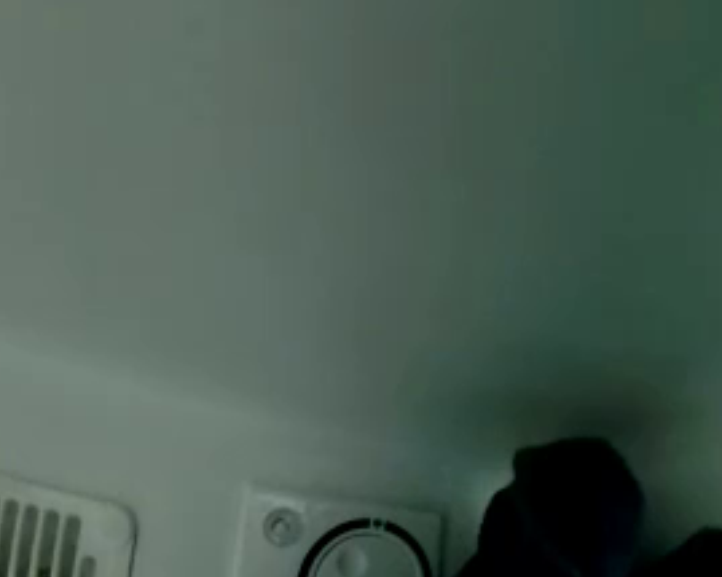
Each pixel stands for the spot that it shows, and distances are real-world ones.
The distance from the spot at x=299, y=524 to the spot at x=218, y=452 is 1.3 in.
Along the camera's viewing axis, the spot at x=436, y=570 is 4.6 in out.
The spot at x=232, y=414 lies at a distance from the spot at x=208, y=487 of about 0.9 in.
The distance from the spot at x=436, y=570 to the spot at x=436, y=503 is 1.0 in.
